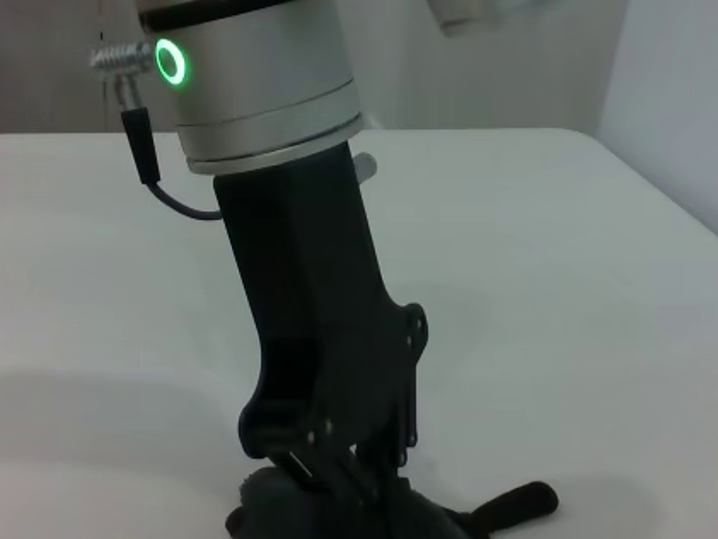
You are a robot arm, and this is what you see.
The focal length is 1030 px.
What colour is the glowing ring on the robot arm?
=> The glowing ring is green.
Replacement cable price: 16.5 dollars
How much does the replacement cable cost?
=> The replacement cable costs 16.5 dollars.
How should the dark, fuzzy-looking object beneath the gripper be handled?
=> Grip it gently around its main body and lift it slowly so it doesn't slip.
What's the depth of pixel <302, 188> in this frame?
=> Around 310 millimetres.
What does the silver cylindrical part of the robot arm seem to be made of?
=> Smooth metal
